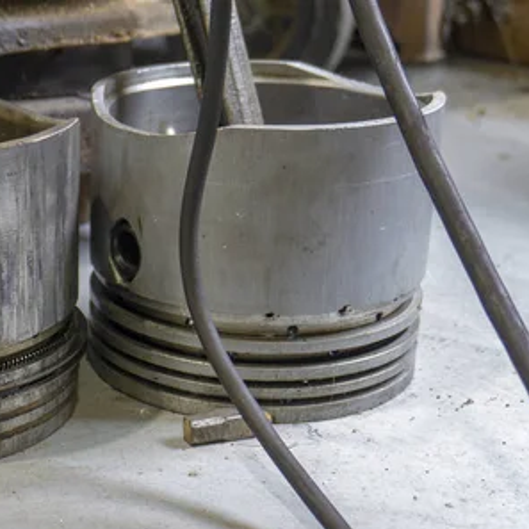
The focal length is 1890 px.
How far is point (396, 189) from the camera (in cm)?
57.0
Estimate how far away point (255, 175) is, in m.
0.56
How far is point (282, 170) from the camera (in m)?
0.56
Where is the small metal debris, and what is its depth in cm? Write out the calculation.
Location: (218, 428)
Opposite edges: (186, 430), (273, 421)
Apparent size = √((273 − 186)² + (430 − 421)²) = 87 px
True size ≈ 2.6 cm
Distance from the camera = focal length × true size / apparent size = 1890 × 2.6 / 87 = 56.5 cm
